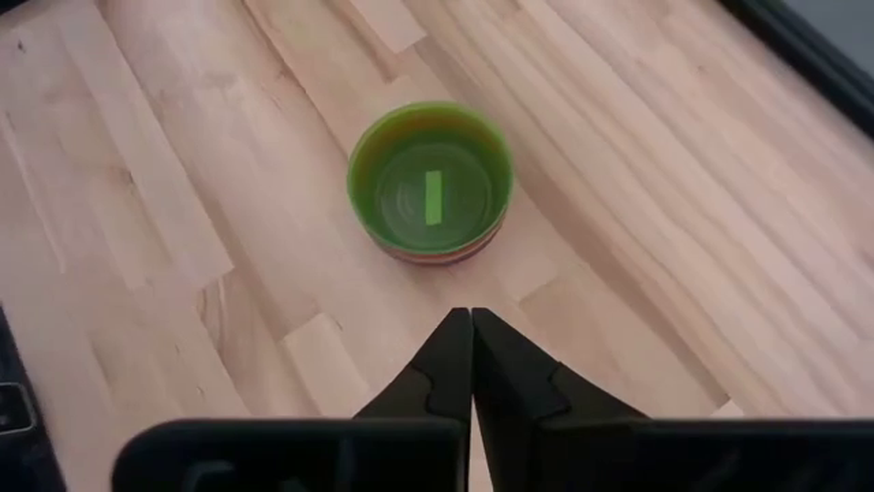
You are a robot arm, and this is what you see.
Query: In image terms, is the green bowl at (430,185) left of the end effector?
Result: yes
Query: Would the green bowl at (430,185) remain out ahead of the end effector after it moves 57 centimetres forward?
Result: no
